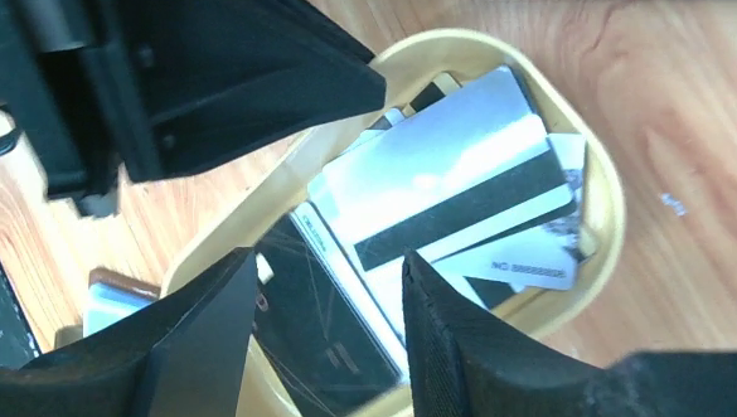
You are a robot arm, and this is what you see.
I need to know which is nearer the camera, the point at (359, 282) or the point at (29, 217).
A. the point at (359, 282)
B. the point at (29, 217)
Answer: A. the point at (359, 282)
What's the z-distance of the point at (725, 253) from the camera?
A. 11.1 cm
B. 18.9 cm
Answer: B. 18.9 cm
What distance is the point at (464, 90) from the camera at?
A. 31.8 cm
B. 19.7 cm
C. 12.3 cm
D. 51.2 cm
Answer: B. 19.7 cm
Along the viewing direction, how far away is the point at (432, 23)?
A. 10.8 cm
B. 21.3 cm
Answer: B. 21.3 cm
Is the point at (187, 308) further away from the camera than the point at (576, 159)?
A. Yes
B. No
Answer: B. No
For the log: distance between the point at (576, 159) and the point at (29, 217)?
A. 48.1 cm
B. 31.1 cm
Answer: B. 31.1 cm
